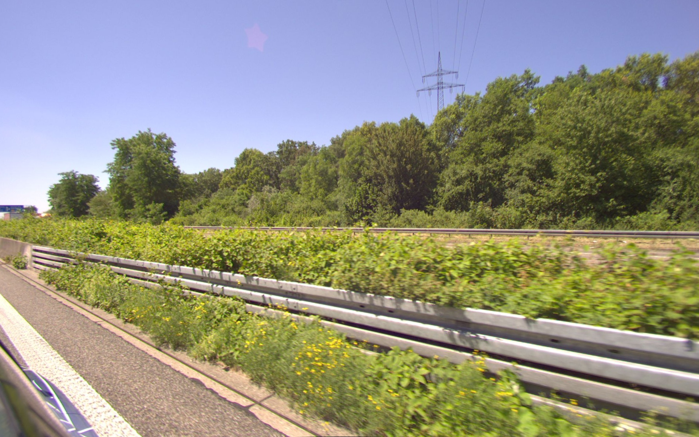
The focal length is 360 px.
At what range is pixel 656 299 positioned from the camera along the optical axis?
93.1 inches

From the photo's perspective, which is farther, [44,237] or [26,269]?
[26,269]

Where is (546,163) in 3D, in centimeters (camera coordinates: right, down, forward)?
(1329, -344, 2382)

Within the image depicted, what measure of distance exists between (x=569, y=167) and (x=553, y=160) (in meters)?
3.54

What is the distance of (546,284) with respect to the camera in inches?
125

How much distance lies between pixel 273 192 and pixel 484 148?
5120cm

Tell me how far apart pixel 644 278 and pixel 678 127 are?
149ft

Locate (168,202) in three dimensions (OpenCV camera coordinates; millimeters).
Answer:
(-31969, -2626, 66111)

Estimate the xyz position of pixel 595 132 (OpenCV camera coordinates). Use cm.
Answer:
(1437, -471, 2074)

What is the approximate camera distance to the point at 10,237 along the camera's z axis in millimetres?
15440

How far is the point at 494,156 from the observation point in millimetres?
28130

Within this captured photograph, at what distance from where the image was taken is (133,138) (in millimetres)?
73071

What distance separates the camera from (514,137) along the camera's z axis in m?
28.3

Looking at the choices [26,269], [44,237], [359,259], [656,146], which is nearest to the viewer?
[359,259]

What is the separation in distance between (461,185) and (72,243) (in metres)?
23.9

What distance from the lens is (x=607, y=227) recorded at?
19566 mm

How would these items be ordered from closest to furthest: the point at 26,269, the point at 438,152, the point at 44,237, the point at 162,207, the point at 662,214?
the point at 44,237
the point at 26,269
the point at 662,214
the point at 438,152
the point at 162,207

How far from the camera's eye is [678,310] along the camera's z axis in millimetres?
2284

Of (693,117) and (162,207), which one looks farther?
(162,207)

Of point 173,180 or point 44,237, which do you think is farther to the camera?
point 173,180

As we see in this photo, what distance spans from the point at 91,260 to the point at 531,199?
22.7 m

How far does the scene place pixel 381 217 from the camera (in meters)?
29.7

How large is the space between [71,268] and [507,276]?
9706 millimetres
